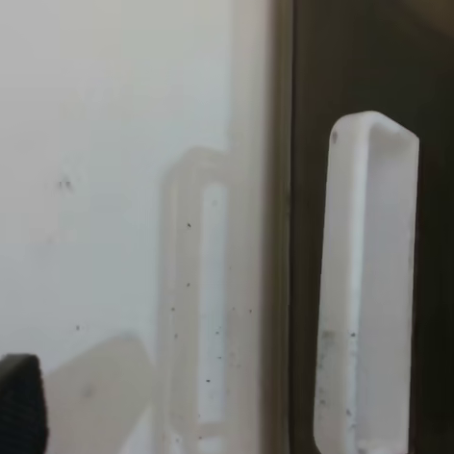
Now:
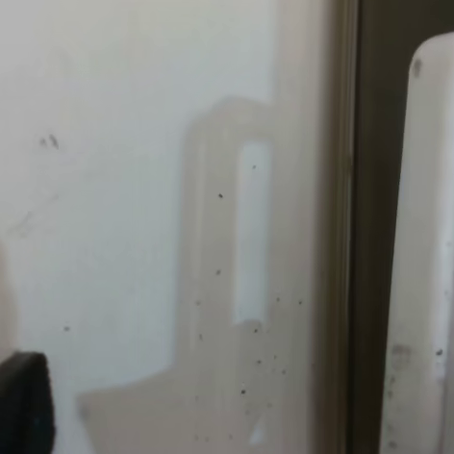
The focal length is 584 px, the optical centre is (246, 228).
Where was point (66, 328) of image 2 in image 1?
[77, 327]
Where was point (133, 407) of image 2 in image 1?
[124, 391]
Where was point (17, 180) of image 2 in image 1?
[40, 215]
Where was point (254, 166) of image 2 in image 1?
[214, 202]
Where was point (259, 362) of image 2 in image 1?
[219, 357]
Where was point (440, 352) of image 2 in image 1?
[353, 334]
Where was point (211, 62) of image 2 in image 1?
[181, 122]
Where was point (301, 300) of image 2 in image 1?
[251, 308]
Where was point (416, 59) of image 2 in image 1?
[334, 131]
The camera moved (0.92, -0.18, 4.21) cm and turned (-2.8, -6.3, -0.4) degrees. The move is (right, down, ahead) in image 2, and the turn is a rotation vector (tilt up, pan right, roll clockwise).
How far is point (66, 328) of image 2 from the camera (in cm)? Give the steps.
In image 1: (77, 327)
Lens distortion: small
With the camera's turn undone = (77, 327) rotated by (2.8, 6.3, 0.4) degrees = (145, 295)
Parallax in x = 145 - 66 = 79 px
Pixels from centre = 145 - 246 = -101 px
Depth = (focal length * move right - pixels from centre * move ahead) / parallax = (584 * 0.92 - (-101) * 4.21) / 79 = (537.28 - (-425.21)) / 79 = 962.49 / 79 = 12.2 cm
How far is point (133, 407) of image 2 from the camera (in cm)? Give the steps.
In image 1: (124, 391)
Lens distortion: small
With the camera's turn undone = (124, 391) rotated by (2.8, 6.3, 0.4) degrees = (190, 358)
Parallax in x = 190 - 133 = 57 px
Pixels from centre = 190 - 246 = -56 px
Depth = (focal length * move right - pixels from centre * move ahead) / parallax = (584 * 0.92 - (-56) * 4.21) / 57 = (537.28 - (-235.76)) / 57 = 773.04 / 57 = 13.6 cm
